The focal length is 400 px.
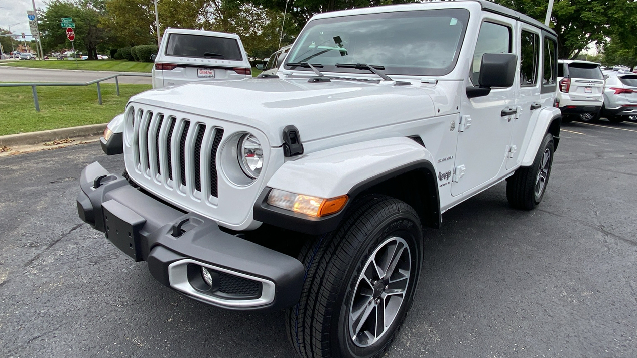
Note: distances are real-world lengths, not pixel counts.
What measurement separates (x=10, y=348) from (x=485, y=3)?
3.58 meters

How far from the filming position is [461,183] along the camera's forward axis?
2.77 meters

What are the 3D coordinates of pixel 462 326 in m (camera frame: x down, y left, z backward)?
(0.89, -0.87, -2.40)

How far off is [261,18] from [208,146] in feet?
77.7

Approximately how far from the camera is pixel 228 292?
1.67m

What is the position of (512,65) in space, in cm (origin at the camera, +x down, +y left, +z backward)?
(-66, -114, -229)

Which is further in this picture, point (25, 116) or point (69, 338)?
point (25, 116)

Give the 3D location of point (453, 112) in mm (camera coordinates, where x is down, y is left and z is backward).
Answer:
(-422, -855, -2496)

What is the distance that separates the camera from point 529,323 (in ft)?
8.01

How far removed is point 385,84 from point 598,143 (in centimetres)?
899

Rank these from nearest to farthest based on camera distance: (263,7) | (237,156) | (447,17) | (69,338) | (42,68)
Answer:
1. (237,156)
2. (69,338)
3. (447,17)
4. (263,7)
5. (42,68)

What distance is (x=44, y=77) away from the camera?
19.6 metres

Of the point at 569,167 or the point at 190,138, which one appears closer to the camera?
the point at 190,138

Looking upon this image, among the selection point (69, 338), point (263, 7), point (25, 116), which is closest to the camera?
point (69, 338)

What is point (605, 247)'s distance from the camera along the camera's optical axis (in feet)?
11.6

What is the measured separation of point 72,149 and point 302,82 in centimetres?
537

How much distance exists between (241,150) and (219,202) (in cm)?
25

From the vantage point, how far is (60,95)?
11.6 m

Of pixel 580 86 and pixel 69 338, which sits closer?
pixel 69 338

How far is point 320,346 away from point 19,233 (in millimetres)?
3044

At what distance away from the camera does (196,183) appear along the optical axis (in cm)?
196

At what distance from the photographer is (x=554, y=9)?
1627 cm

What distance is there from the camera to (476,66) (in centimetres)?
269
